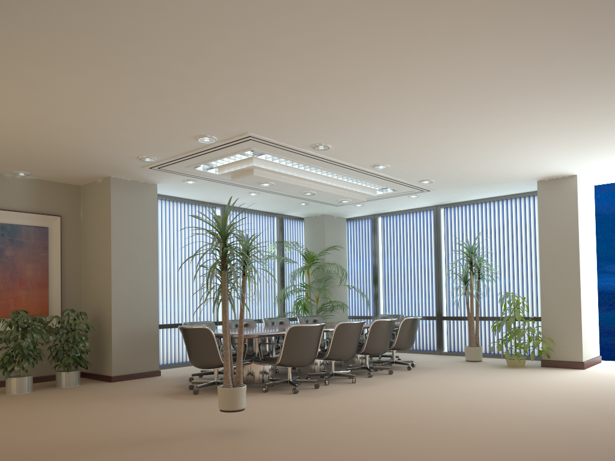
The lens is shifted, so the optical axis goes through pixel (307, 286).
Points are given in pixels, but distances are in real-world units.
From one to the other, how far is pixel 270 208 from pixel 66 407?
6057mm

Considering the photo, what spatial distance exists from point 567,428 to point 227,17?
13.8ft

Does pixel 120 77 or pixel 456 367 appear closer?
pixel 120 77

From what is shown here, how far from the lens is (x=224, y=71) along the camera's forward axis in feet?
14.3

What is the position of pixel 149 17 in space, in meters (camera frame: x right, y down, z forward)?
(-1.05, -1.79, 3.53)

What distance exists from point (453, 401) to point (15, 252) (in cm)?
634

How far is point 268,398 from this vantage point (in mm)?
6242

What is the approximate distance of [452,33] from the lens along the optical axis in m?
3.81

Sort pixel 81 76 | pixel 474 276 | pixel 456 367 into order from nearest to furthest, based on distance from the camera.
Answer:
1. pixel 81 76
2. pixel 456 367
3. pixel 474 276

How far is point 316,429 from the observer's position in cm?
468

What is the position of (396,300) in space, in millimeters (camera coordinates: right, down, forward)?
(1939, 296, 11514)

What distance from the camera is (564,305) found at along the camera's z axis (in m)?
8.40

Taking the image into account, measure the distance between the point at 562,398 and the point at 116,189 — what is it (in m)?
6.59

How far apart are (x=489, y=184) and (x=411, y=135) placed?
3287 millimetres

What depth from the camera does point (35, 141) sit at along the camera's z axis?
20.1ft

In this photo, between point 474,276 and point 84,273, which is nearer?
point 84,273

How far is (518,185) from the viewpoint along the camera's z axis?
903 centimetres

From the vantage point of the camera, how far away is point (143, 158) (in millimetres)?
6843

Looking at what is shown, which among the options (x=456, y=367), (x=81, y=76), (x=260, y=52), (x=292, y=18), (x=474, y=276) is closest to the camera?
(x=292, y=18)

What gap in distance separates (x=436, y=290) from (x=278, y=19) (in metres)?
7.96

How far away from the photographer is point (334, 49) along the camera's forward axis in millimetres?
4020

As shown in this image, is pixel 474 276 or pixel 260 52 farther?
pixel 474 276

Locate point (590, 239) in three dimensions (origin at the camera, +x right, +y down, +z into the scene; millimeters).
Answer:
(4715, -783, 8819)
